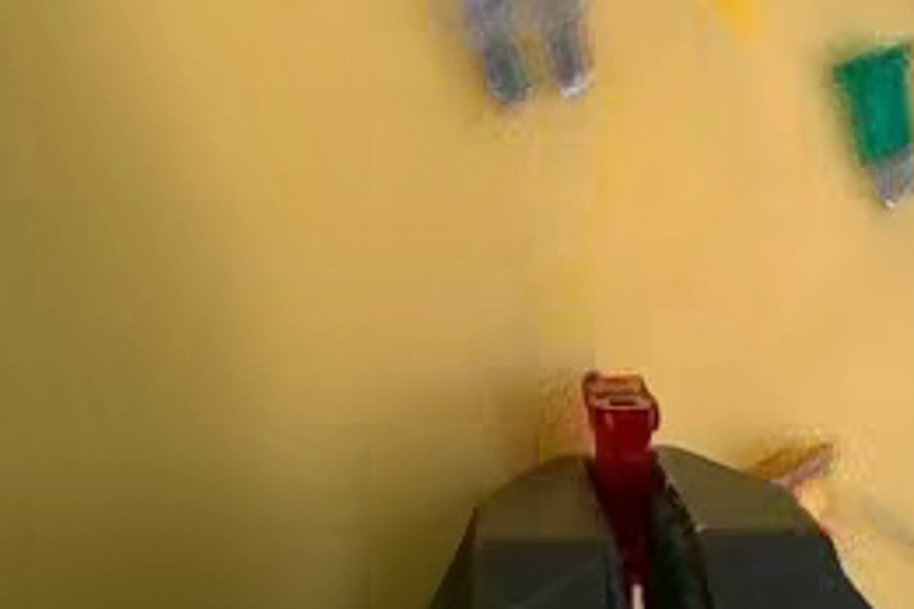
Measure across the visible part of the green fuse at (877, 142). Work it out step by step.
Actual size ≈ 1.8 cm
Endpoints: (872, 49), (881, 199)
Size in pixels = √((881 − 872)² + (199 − 49)²) = 150 px
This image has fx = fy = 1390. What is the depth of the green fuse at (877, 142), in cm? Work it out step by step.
Depth = focal length × actual size / size in pixels = 1390 × 1.8 / 150 = 16.7 cm
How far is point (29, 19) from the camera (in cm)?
7.9
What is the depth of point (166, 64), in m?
0.085
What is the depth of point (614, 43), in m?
0.125
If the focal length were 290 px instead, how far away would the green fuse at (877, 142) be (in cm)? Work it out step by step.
Depth = focal length × actual size / size in pixels = 290 × 1.8 / 150 = 3.5 cm
